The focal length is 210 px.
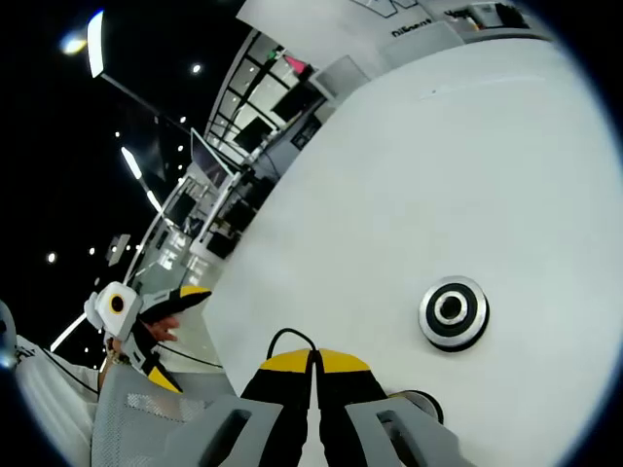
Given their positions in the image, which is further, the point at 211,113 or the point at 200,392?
the point at 211,113

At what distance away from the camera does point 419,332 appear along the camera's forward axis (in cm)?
11.4

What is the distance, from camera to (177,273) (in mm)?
4337

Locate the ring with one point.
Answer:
(285,341)

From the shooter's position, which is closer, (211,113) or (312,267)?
(312,267)

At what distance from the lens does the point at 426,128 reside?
225 millimetres

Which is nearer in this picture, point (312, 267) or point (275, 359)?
point (275, 359)

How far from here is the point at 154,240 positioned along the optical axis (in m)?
4.07

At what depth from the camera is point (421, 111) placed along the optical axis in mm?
262

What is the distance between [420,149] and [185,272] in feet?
17.94

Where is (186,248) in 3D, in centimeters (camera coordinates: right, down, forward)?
(-317.5, -0.3, 443.4)

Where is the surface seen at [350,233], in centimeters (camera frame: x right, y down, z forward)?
(4.1, -1.7, 22.6)

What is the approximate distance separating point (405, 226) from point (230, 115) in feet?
16.05

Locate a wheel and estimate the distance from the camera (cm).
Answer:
[454,311], 8.9 cm

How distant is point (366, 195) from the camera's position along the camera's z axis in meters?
0.24

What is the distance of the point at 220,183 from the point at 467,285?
0.84 m

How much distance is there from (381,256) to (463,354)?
11.0 cm

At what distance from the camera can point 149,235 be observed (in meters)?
3.97

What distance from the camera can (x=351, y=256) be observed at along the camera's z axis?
204 mm
